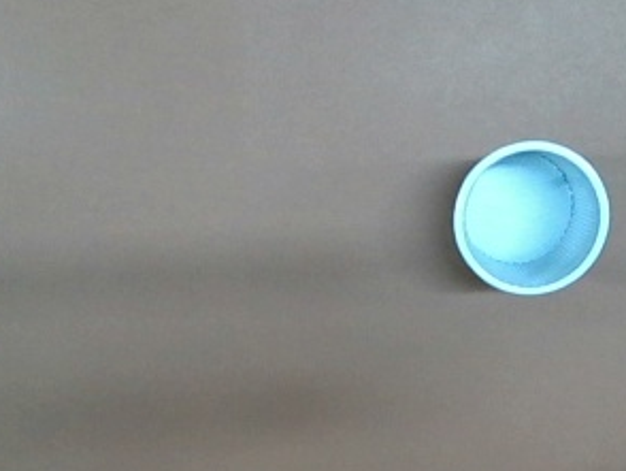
[request] dist the spot at (130, 310) to the blue cup at (531, 218)?
[reply] about 29.4 cm
[request] Distance of the spot at (548, 414) relative to the spot at (516, 310)?
[reply] about 8.2 cm
[request] Give me the range from the camera to the blue cup at (531, 218).
[reply] about 56.6 cm
[request] Is the spot at (516, 310) at less than 100 cm from the camera? Return a boolean.
[reply] true
